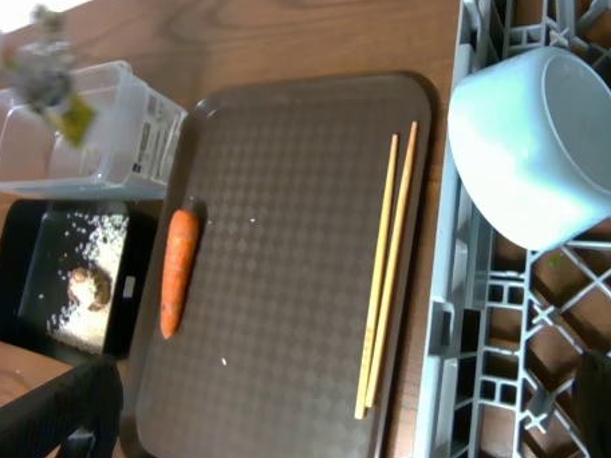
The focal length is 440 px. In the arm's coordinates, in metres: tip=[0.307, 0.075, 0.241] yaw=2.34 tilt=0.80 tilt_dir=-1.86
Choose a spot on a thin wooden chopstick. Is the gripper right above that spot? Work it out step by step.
Thin wooden chopstick: at (393, 147)
Where the gripper would land: (511, 357)
Gap right in the image: about -0.085 m
Gap up in the image: about 0.175 m
Image right, in the arm's axes = (cos(yaw), sin(yaw)) = (cos(2.34), sin(2.34)) = (-0.696, 0.718)
Image up, in the arm's axes = (-sin(yaw), cos(yaw)) = (-0.718, -0.696)
Move = gap right * image right + gap up * image up = -0.085 * (-0.696, 0.718) + 0.175 * (-0.718, -0.696) = (-0.066, -0.183) m
Target = tip + move = (0.307, 0.075) + (-0.066, -0.183) = (0.241, -0.108) m
Length of the move = sqrt((-0.066)^2 + (-0.183)^2) = 0.195 m
Lined up (within 0.02 m)? 0.195 >= 0.02, so no
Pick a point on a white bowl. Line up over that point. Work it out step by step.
White bowl: at (539, 131)
Where the gripper would land: (511, 357)
Gap right in the image: about 0.038 m
Gap up in the image: about 0.108 m
Image right, in the arm's axes = (cos(yaw), sin(yaw)) = (cos(2.34), sin(2.34)) = (-0.696, 0.718)
Image up, in the arm's axes = (-sin(yaw), cos(yaw)) = (-0.718, -0.696)
Move = gap right * image right + gap up * image up = 0.038 * (-0.696, 0.718) + 0.108 * (-0.718, -0.696) = (-0.104, -0.048) m
Target = tip + move = (0.307, 0.075) + (-0.104, -0.048) = (0.203, 0.027) m
Length of the move = sqrt((-0.104)^2 + (-0.048)^2) = 0.115 m
Lined up already (within 0.02 m)? 0.115 >= 0.02, so no
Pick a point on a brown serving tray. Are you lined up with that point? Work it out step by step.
Brown serving tray: at (241, 389)
Where the gripper would land: (511, 357)
Gap right in the image: about -0.245 m
Gap up in the image: about -0.034 m
Image right, in the arm's axes = (cos(yaw), sin(yaw)) = (cos(2.34), sin(2.34)) = (-0.696, 0.718)
Image up, in the arm's axes = (-sin(yaw), cos(yaw)) = (-0.718, -0.696)
Move = gap right * image right + gap up * image up = -0.245 * (-0.696, 0.718) + (-0.034) * (-0.718, -0.696) = (0.195, -0.152) m
Target = tip + move = (0.307, 0.075) + (0.195, -0.152) = (0.502, -0.077) m
Length of the move = sqrt(0.195^2 + (-0.152)^2) = 0.247 m
Lined up (within 0.02 m)? 0.247 >= 0.02, so no
